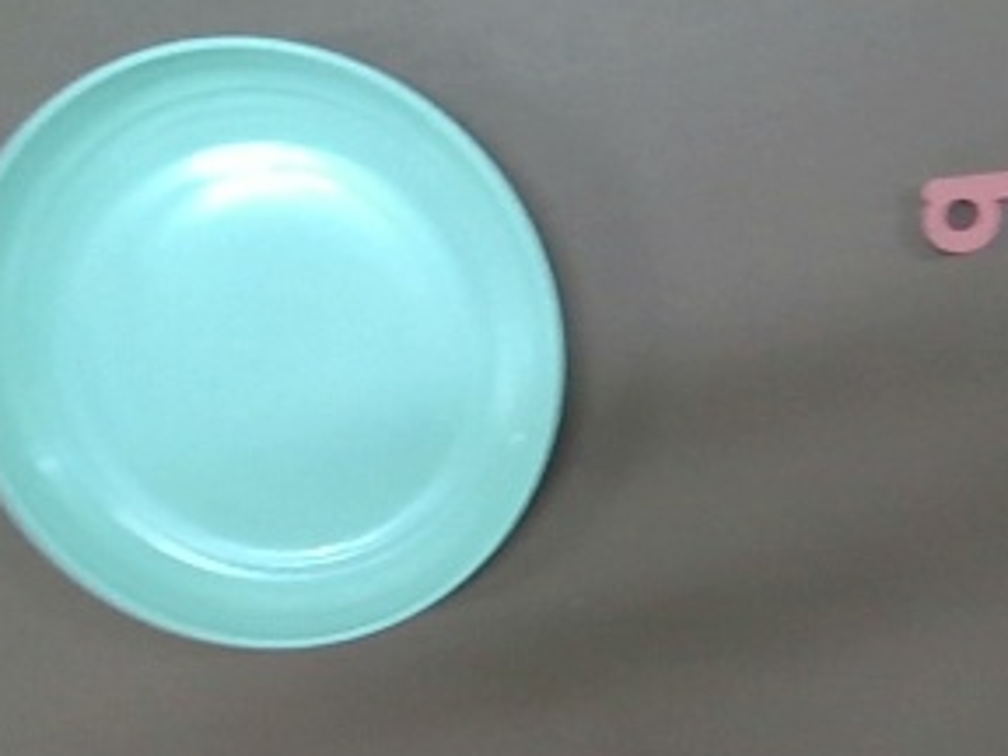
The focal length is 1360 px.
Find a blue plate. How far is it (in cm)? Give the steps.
Pixel: (253, 309)
Opposite edges: (253, 40), (253, 645)
Apparent span = 645 − 40 = 605 px
Physical span ≈ 19.7 cm
Distance = focal length × physical span / apparent span = 1360 × 19.7 / 605 = 44.3 cm
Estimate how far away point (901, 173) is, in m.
0.449
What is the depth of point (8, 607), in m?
0.486
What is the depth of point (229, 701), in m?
0.497
